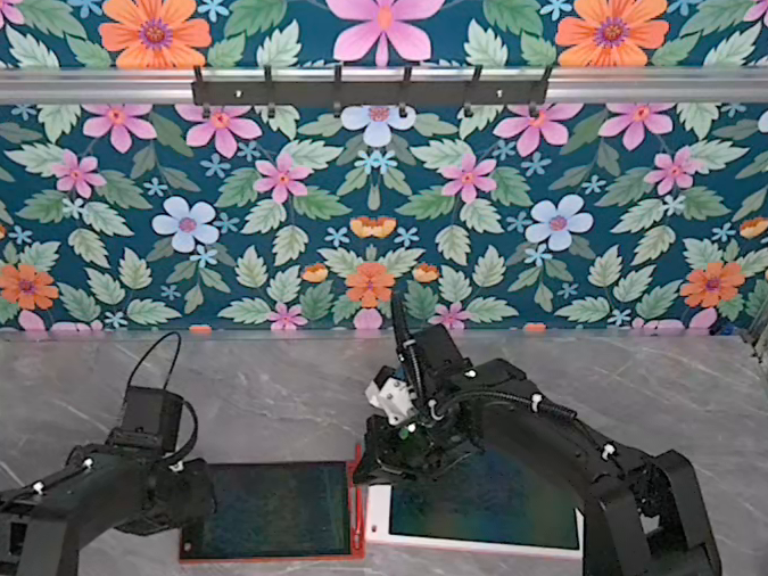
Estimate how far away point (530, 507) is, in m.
1.042
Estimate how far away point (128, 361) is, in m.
1.205
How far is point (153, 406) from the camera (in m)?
0.839
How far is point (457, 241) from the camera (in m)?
1.143
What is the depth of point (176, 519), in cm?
93.3
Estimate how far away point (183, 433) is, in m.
1.120
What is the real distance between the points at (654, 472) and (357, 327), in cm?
64.7
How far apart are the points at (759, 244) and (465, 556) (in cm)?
60.7
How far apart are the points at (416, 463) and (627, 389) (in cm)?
39.6
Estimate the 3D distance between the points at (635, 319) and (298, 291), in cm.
50.9
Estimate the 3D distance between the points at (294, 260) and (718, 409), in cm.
62.2
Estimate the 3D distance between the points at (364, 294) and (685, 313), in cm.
48.3
